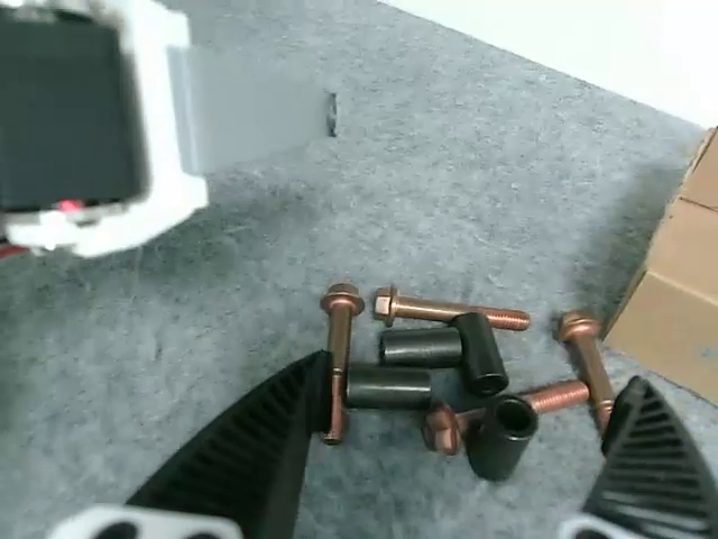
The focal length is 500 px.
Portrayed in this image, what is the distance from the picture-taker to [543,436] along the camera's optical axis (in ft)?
0.65

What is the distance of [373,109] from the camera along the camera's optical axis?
36.6 centimetres

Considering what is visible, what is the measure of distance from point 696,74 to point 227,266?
1.226ft

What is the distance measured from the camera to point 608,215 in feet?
0.97

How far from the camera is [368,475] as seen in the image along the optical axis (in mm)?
186

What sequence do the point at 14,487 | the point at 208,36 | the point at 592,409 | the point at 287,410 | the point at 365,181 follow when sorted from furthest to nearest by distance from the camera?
the point at 208,36
the point at 365,181
the point at 592,409
the point at 14,487
the point at 287,410

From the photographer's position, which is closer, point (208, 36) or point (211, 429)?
point (211, 429)

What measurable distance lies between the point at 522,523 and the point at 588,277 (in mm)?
131

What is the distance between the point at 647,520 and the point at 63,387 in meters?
0.21

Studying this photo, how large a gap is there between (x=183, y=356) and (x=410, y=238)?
12.8 cm

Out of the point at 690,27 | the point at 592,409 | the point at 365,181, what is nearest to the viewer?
the point at 592,409

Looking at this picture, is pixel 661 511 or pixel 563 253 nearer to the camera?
pixel 661 511

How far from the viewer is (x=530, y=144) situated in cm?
34.3

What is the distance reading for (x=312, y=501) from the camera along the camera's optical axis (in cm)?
17.8

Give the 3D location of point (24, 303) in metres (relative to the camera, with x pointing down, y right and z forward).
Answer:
(0.016, -0.160, 0.233)

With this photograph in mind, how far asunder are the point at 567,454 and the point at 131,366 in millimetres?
178

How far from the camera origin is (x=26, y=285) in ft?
0.79

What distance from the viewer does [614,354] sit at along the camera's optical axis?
0.748ft

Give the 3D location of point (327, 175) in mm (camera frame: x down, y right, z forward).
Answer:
(-58, -28, 309)

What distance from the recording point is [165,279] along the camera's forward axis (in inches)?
9.68

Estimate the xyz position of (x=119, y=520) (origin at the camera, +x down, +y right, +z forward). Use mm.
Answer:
(34, -34, 68)

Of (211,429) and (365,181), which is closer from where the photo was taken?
(211,429)

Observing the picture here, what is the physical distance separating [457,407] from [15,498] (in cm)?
16.3
